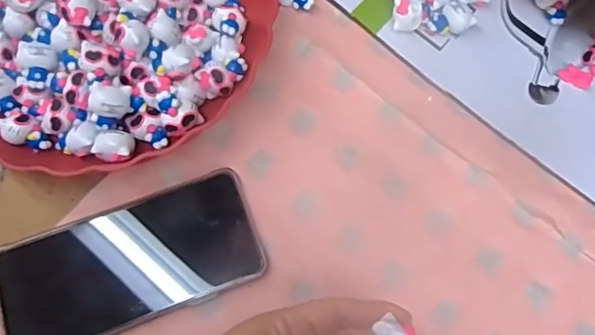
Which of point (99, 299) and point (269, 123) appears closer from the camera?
point (99, 299)

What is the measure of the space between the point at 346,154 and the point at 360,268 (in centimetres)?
8.0

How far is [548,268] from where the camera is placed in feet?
1.293

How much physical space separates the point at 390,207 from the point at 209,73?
15.9cm

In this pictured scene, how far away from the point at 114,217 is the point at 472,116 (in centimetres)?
26.6

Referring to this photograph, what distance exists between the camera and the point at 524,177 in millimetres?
411

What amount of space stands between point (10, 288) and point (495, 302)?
31.7cm

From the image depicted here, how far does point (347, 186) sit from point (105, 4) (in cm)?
21.5

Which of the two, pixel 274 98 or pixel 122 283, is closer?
pixel 122 283

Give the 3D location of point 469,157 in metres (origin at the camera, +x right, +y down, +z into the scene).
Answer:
(0.127, -0.008, 0.415)

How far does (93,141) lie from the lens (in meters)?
0.385

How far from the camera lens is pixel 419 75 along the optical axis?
425 mm

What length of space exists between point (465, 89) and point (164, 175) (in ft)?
0.753

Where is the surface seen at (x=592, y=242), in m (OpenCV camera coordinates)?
(0.208, 0.052, 0.401)

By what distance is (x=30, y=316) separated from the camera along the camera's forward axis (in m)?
0.372

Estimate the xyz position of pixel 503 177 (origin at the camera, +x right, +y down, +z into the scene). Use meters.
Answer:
(0.150, 0.007, 0.411)

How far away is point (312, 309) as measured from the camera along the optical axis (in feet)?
1.084

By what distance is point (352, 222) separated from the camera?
0.403 meters

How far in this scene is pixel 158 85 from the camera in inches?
15.33

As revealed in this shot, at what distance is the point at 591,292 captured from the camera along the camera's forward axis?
1.272 feet
